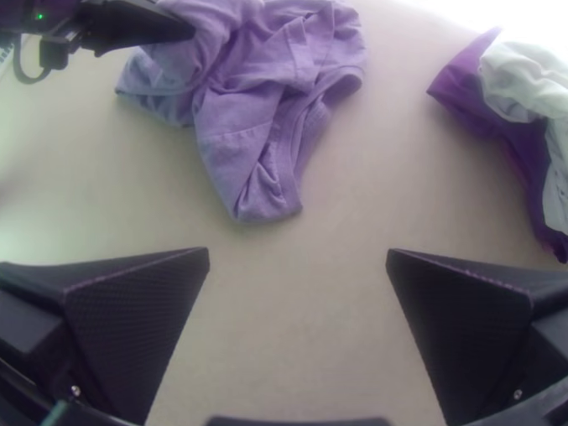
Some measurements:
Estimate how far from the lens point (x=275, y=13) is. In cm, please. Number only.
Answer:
27.1
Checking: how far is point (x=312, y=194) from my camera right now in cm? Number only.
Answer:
27.5
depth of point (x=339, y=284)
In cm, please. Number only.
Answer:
25.9
